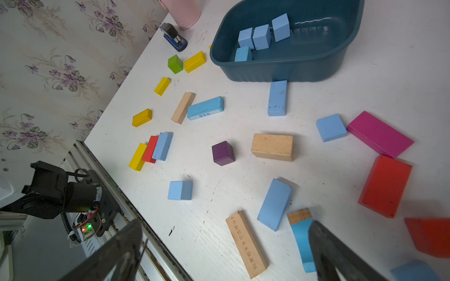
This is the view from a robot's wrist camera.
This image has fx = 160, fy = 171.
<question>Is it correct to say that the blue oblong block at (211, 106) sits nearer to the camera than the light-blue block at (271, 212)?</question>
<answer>No.</answer>
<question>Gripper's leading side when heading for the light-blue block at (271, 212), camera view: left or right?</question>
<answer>Right.</answer>
